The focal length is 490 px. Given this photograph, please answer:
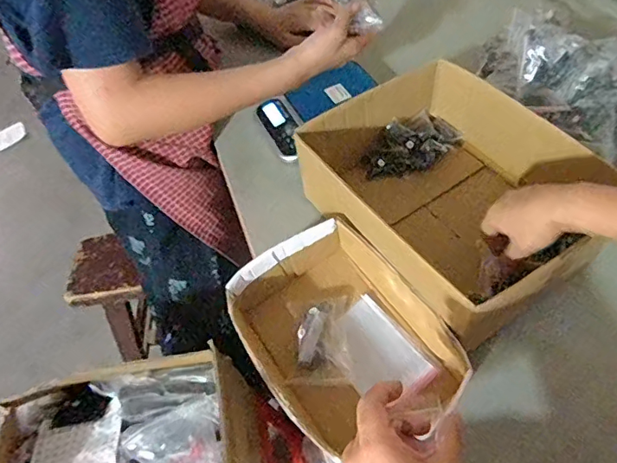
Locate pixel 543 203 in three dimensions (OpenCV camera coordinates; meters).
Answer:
(0.236, -0.028, 0.482)

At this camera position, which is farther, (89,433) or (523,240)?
(89,433)

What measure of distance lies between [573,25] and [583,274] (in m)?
0.60

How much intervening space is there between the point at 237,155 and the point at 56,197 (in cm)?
169.2

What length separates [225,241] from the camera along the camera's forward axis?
89.4cm

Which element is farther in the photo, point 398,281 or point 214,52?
point 214,52

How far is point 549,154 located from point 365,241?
10.32 inches

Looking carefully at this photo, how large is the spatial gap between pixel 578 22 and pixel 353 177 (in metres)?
0.59

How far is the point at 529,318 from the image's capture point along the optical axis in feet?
1.89

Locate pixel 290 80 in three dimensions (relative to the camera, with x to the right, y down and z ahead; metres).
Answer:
(-0.023, -0.202, 0.655)

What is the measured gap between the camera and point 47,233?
2.21m

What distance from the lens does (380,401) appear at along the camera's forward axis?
361mm

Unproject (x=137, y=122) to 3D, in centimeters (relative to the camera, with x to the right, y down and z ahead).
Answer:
(-20.9, -13.4, 61.9)

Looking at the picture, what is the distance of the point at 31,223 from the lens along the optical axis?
2.19m

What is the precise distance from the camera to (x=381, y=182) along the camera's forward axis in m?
0.70

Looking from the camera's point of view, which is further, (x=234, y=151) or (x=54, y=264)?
(x=54, y=264)

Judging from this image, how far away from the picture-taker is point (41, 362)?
160.6cm

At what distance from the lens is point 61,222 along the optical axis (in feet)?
7.37

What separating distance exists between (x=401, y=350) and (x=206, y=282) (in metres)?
0.45

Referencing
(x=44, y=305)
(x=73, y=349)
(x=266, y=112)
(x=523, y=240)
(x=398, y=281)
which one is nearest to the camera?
(x=523, y=240)

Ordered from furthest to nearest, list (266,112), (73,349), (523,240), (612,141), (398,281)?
(73,349), (266,112), (612,141), (398,281), (523,240)

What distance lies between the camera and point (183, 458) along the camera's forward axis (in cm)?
65.9

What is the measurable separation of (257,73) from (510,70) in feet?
1.27
